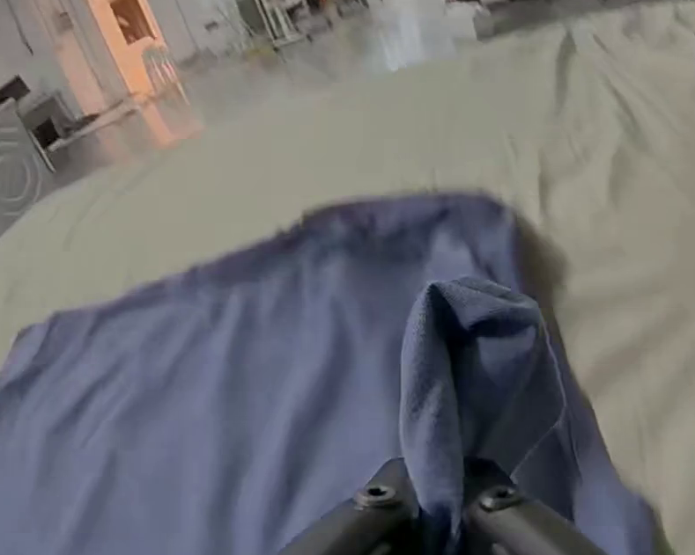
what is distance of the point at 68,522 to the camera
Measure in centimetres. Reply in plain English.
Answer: From the lens, the point at 68,522 is about 32.6 centimetres away.
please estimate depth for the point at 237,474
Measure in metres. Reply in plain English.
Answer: The point at 237,474 sits 0.313 metres from the camera.
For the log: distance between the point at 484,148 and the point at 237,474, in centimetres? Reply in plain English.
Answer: Straight-line distance, the point at 484,148 to the point at 237,474: 42.1 centimetres.
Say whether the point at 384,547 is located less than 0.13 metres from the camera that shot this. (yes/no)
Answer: Yes.
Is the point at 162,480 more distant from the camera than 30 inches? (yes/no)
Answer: No.
